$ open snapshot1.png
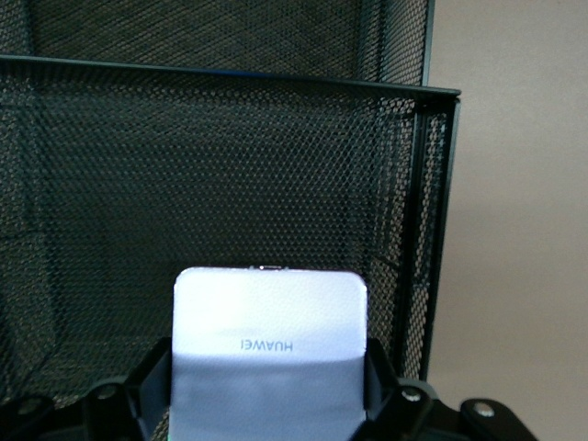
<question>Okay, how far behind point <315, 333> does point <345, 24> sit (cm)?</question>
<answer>Behind point <315, 333>, at a greater camera distance, sits point <345, 24>, by 13.8 centimeters.</answer>
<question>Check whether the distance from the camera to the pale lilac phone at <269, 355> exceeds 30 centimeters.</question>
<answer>Nope.</answer>
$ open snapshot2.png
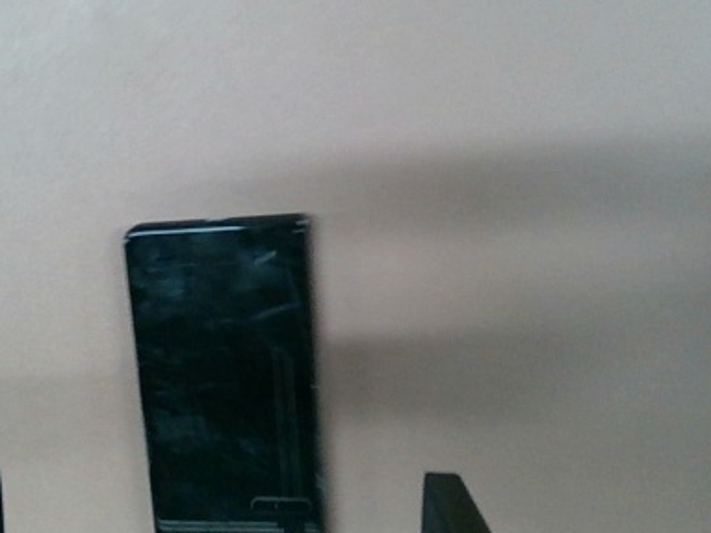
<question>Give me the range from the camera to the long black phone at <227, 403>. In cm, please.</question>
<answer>The long black phone at <227, 403> sits 28.4 centimeters from the camera.</answer>
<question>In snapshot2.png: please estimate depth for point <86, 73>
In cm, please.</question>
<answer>The distance between the lens and point <86, 73> is 26.1 centimeters.</answer>
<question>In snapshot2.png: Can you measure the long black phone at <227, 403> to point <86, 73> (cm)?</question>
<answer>Going straight from the long black phone at <227, 403> to point <86, 73> covers 14.0 centimeters.</answer>
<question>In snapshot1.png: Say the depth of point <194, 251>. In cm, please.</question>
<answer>The image puts point <194, 251> at a depth of 29.0 centimeters.</answer>
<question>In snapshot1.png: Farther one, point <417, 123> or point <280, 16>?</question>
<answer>In terms of distance to the camera, between point <417, 123> and point <280, 16> the larger belongs to point <280, 16>.</answer>
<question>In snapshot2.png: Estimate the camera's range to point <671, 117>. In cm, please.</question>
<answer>Measured from the camera, point <671, 117> is 28.0 centimeters away.</answer>
